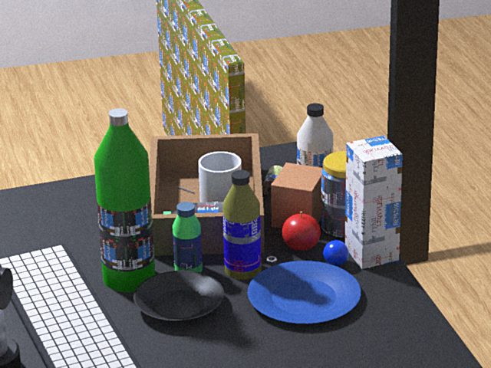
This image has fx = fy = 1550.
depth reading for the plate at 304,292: 2.56 metres
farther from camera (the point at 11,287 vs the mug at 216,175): The mug at 216,175
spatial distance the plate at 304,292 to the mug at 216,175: 0.30 metres
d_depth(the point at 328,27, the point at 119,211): 3.02 metres
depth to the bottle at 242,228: 2.55 metres
